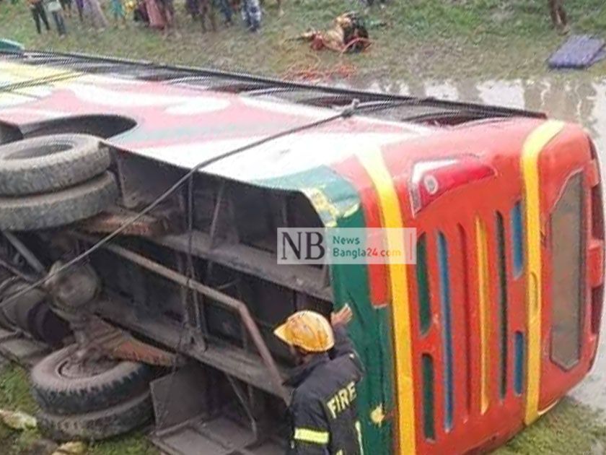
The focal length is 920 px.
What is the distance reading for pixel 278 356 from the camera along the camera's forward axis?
496 cm

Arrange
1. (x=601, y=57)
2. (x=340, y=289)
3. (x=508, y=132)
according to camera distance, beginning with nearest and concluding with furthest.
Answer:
1. (x=340, y=289)
2. (x=508, y=132)
3. (x=601, y=57)

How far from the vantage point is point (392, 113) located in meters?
5.54

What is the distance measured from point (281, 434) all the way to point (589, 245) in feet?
6.51

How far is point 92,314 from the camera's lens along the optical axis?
5.72 metres

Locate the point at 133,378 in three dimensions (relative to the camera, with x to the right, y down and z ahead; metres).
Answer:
(-1.02, 0.91, 5.48)

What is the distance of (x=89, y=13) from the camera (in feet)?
60.6

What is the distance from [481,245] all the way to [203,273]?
1619 mm

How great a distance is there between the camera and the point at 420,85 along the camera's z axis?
1282 centimetres

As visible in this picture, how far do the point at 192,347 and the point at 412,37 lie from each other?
10.1 metres

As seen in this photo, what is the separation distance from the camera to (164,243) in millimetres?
5109

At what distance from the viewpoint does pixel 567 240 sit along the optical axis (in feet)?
16.1

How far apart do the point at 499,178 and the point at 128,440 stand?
2.76 metres

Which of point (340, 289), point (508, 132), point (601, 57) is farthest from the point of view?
point (601, 57)

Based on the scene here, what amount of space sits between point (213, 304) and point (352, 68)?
363 inches

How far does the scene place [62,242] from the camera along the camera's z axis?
5527 mm

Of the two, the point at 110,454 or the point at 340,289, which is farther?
the point at 110,454

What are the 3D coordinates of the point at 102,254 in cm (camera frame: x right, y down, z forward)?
(-133, 18, 604)

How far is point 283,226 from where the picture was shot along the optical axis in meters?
4.84

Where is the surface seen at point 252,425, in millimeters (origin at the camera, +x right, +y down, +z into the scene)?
(-281, 1106, 5146)

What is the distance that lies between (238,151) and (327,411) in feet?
5.32
